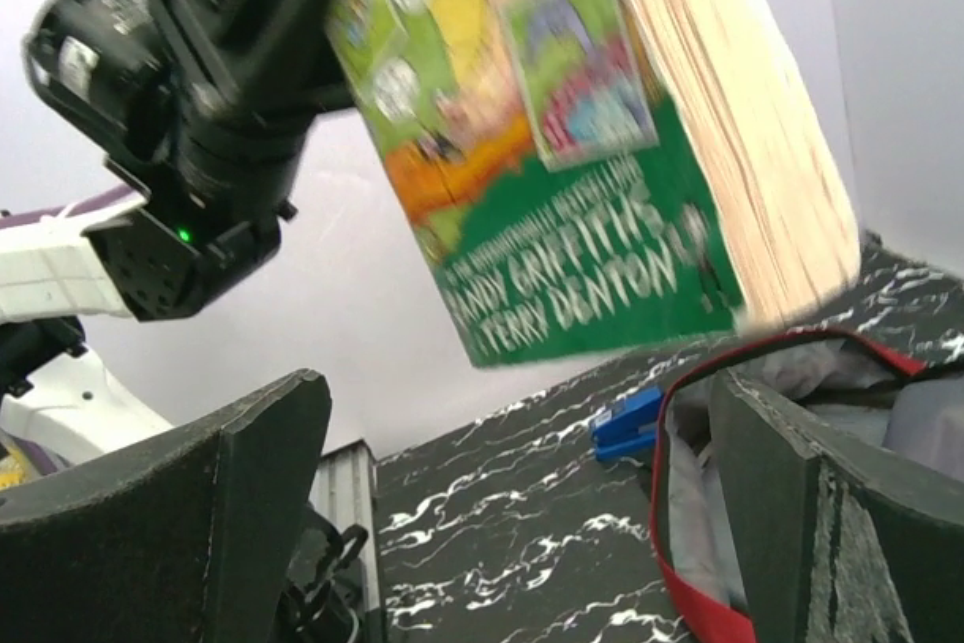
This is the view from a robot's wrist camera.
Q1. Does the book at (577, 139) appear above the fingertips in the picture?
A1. yes

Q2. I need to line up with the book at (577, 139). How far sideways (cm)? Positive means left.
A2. -1.4

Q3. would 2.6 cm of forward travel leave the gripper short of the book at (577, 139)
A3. yes

